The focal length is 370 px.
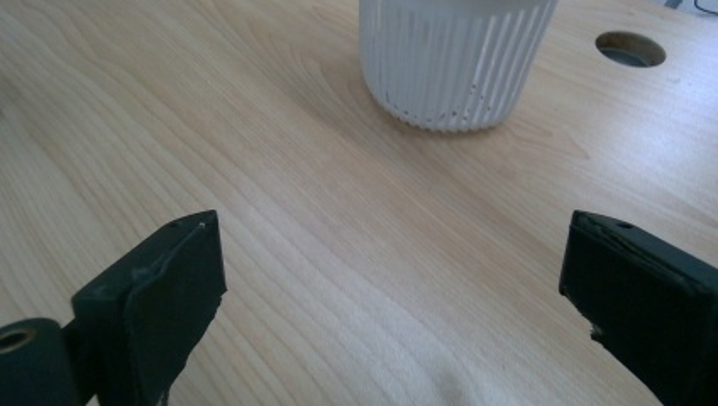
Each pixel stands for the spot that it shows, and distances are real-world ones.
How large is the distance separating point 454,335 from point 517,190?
93 mm

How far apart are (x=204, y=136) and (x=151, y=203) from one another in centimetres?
5.5

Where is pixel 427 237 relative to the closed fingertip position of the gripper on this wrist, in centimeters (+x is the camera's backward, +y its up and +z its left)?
(-7.7, -0.9, -2.7)

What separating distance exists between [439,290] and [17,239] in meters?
0.221

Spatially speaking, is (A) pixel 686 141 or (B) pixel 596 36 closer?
(A) pixel 686 141

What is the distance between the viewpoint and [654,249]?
0.233 feet

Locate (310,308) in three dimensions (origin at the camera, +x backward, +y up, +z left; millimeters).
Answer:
(-168, -48, 21)

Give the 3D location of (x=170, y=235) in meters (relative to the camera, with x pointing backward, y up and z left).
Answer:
(-0.076, -0.007, 0.039)

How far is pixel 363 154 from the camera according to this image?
22.3cm

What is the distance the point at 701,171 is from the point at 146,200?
0.320 metres

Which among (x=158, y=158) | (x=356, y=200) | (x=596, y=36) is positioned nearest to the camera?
(x=356, y=200)

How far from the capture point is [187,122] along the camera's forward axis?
0.794 ft

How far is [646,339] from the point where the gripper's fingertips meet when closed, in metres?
0.065

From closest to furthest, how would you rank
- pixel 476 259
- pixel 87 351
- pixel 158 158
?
pixel 87 351, pixel 476 259, pixel 158 158

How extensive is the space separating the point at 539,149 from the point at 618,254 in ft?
0.546

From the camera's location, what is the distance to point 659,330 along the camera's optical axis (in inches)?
2.69

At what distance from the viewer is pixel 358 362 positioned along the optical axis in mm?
155

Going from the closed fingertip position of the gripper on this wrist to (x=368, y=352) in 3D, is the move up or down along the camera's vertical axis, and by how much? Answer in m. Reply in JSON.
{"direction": "down", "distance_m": 0.055}

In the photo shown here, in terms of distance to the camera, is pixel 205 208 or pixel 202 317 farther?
pixel 205 208

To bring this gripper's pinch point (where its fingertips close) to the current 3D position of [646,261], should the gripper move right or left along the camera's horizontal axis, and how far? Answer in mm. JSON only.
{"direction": "right", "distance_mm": 46}

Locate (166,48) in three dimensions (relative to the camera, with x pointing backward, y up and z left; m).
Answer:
(-0.294, 0.126, 0.154)

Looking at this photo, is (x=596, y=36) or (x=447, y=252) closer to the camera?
(x=447, y=252)

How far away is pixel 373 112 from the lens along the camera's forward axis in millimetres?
245

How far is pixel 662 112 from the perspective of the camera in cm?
24.2

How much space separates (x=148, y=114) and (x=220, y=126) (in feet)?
0.181

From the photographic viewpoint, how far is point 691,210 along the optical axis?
0.648 ft

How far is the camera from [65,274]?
179mm
